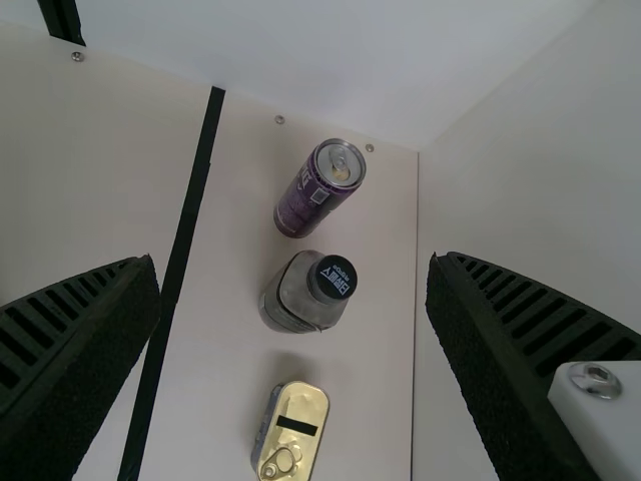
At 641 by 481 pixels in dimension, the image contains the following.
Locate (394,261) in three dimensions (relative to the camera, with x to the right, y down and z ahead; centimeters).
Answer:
(10.0, 2.9, 54.3)

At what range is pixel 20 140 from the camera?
42.3 centimetres

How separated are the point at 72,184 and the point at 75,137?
5.9 cm

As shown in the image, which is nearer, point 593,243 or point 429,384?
point 593,243

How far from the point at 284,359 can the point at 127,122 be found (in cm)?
33.8

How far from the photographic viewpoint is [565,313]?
3.08 inches

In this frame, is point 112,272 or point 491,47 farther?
point 491,47

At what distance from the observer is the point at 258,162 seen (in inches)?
20.31

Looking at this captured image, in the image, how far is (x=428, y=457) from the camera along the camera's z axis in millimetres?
447

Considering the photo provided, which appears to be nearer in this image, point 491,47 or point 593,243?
point 593,243

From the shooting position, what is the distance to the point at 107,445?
368 millimetres

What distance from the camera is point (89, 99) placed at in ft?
1.52

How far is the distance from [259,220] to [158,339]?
0.18 meters

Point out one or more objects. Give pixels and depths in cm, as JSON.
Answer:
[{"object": "can", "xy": [310, 195], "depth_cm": 39.4}]

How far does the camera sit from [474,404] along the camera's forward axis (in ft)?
0.27

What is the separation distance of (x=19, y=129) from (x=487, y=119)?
53.7 centimetres

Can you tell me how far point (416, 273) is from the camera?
550mm

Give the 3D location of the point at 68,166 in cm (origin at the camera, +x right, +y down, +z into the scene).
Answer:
(-28.0, -8.1, 43.1)
